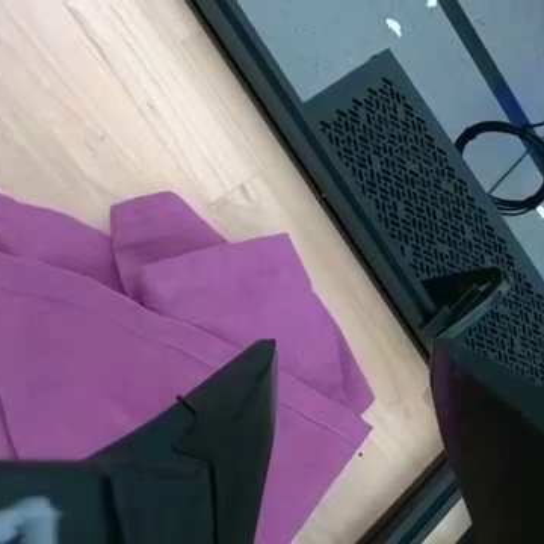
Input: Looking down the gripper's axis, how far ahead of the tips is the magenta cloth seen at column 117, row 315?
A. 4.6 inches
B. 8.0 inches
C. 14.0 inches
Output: A
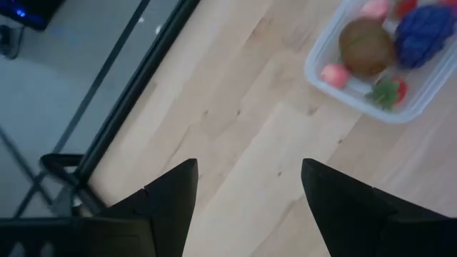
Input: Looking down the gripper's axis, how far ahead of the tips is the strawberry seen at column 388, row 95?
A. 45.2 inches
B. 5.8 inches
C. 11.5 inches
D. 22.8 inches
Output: B
